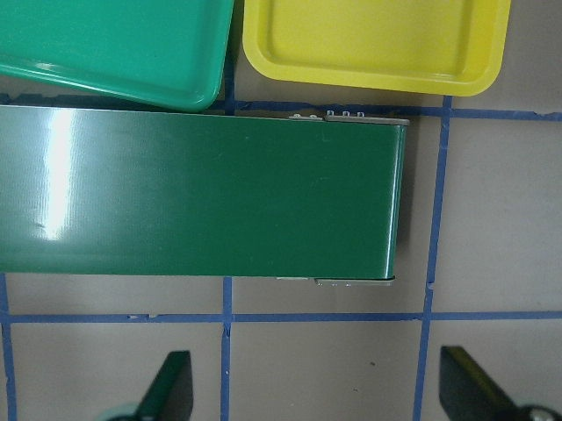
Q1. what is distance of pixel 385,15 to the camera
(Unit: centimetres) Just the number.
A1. 42.5

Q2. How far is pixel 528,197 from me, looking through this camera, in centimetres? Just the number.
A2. 47.5

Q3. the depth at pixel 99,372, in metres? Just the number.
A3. 0.472

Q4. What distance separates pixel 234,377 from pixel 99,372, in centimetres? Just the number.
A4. 15.6

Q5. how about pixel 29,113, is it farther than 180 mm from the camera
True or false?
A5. true

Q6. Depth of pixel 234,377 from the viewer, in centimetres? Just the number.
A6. 48.6

